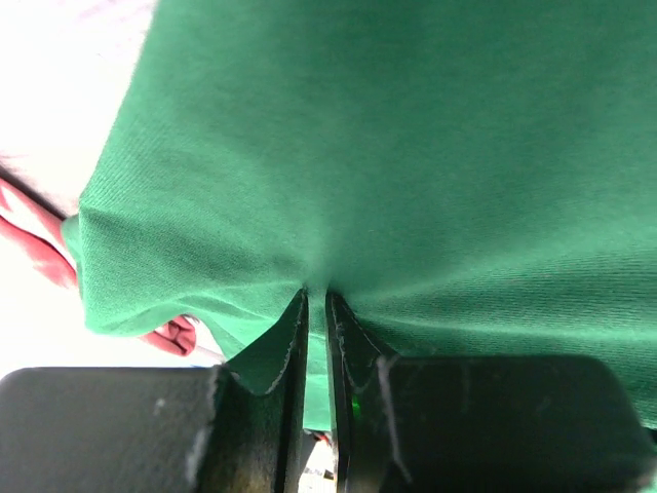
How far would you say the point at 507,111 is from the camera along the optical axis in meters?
0.078

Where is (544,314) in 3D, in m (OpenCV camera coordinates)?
(0.054, 0.017, 0.101)

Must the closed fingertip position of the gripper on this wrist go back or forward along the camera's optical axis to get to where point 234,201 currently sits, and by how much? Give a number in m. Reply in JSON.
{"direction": "back", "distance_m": 0.033}

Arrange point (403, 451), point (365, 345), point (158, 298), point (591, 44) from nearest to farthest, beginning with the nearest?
point (403, 451)
point (591, 44)
point (365, 345)
point (158, 298)

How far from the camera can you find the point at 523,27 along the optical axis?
6.7 cm

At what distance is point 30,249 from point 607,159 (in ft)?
0.911

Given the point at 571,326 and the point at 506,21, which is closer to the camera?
the point at 506,21

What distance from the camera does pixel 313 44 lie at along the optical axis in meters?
0.079

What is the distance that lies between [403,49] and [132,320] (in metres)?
0.152

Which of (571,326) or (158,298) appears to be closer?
(571,326)

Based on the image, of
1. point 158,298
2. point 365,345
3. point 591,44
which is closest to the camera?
point 591,44

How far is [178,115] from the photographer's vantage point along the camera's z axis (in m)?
0.098

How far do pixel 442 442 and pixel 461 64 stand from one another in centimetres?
6.8

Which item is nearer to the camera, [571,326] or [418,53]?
[418,53]

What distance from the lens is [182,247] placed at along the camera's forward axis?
130mm

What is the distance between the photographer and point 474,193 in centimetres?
9.1

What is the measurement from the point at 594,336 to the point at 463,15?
0.080 m

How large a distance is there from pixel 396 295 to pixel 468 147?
0.054 m

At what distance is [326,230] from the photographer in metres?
0.116

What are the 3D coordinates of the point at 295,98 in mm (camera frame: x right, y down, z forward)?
(-8, -33, 89)

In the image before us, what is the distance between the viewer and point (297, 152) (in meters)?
0.100

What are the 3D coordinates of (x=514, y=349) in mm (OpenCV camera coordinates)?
(54, 29, 117)

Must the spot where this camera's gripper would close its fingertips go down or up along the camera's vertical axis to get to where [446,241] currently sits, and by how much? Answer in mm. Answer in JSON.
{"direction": "up", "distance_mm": 20}

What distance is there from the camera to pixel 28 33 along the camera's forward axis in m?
0.108

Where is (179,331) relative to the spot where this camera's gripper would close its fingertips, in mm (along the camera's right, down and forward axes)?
(-105, 41, 141)

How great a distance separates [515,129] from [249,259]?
0.086m

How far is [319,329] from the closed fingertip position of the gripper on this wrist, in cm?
1.4
